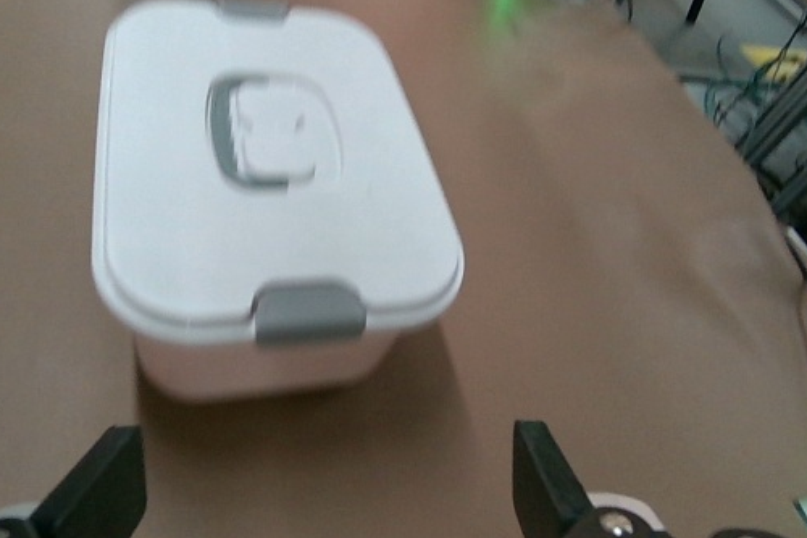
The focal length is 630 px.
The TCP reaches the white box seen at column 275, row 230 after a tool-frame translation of 5.2 cm left, 2.0 cm up and 24.1 cm forward.
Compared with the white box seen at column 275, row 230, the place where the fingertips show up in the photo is lower.
